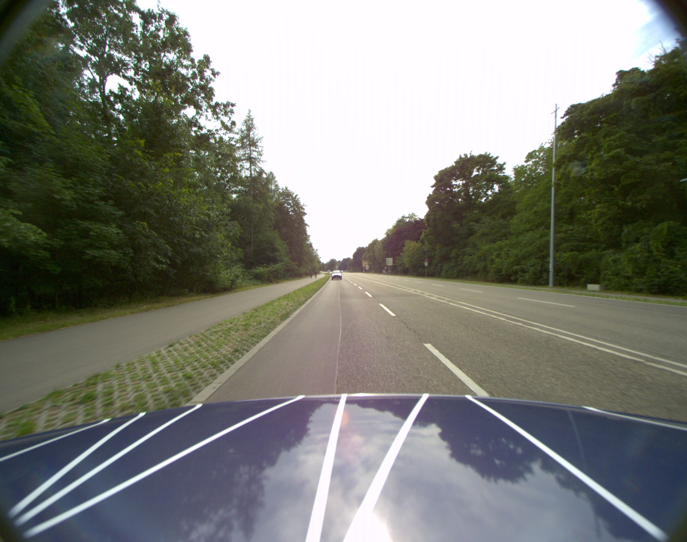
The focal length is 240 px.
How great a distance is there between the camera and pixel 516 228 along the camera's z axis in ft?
81.8

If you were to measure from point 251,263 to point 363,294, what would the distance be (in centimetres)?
2772

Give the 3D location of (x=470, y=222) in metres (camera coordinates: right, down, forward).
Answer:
(16.64, -6.81, 32.01)

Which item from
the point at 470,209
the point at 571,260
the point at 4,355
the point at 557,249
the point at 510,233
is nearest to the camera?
the point at 4,355

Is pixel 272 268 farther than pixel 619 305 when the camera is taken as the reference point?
Yes

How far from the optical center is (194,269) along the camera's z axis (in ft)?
45.8

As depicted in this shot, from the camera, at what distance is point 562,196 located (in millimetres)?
21769

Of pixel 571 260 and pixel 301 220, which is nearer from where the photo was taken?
pixel 571 260

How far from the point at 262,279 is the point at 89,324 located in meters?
19.5

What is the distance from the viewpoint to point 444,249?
42.3m

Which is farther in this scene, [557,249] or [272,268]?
[272,268]

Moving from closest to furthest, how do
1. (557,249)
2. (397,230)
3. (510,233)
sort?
(557,249), (510,233), (397,230)

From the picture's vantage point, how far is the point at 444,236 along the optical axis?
3955 centimetres

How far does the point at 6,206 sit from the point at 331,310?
9995 millimetres

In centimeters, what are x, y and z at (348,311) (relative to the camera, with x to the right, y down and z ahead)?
(14, 145, 917)

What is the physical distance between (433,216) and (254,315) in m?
33.4

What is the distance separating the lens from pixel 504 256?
2328cm

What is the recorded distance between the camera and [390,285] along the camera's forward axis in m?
22.5

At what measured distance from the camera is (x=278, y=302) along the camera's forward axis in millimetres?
12609

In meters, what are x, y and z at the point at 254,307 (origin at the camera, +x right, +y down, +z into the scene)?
(-4.28, 1.59, 11.37)

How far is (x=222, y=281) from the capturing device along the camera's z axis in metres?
15.9

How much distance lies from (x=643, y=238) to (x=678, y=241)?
1266 mm

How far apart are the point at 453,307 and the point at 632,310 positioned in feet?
17.8
